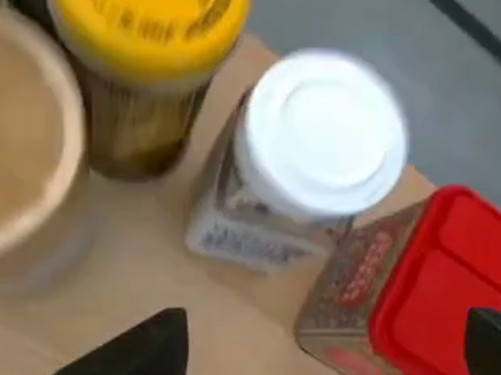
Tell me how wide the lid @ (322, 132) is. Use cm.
roughly 4.6 cm

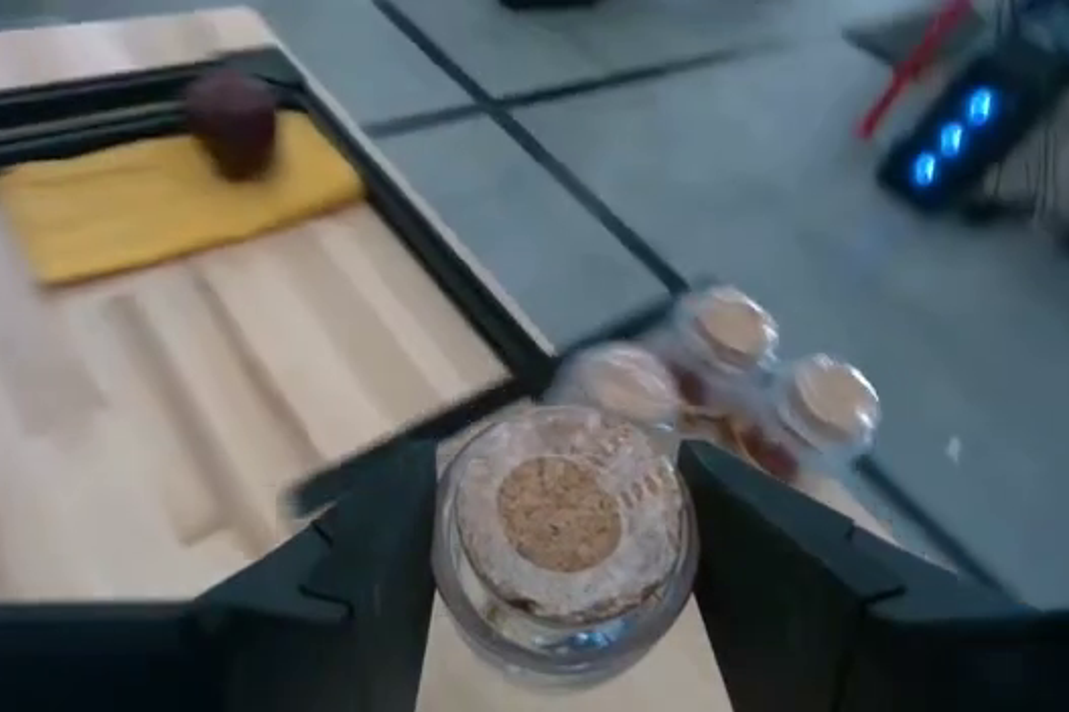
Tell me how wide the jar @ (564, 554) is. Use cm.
roughly 3.6 cm

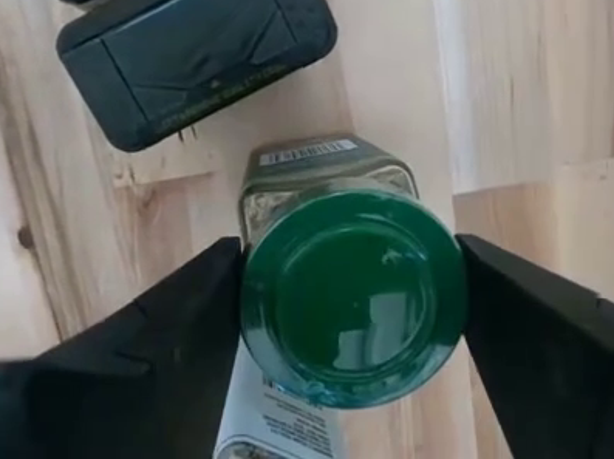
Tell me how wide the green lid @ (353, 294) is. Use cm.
roughly 4.1 cm

